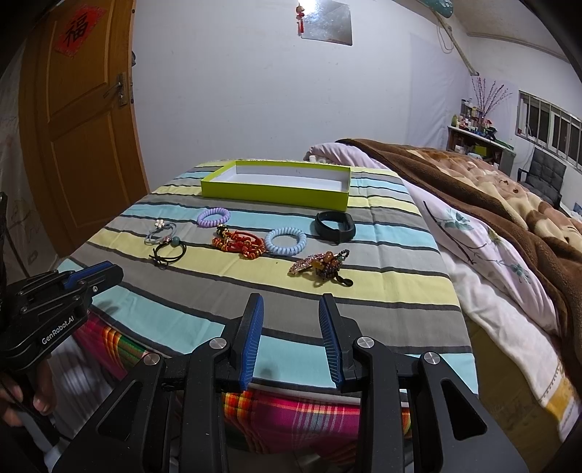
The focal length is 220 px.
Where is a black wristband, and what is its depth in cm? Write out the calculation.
Location: (336, 235)
Endpoints: (315, 227), (355, 227)
Size in the image = 355 - 315 = 40 px
Physical size ≈ 5.5 cm
Distance from the camera = focal length * physical size / size in the image = 220 * 5.5 / 40 = 30.2 cm
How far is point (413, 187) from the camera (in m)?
0.554
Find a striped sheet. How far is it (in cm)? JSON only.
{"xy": [401, 299], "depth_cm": 20.6}
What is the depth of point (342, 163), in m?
0.754
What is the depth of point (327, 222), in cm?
33.2
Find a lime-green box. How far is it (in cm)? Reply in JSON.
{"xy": [261, 176], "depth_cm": 50.4}
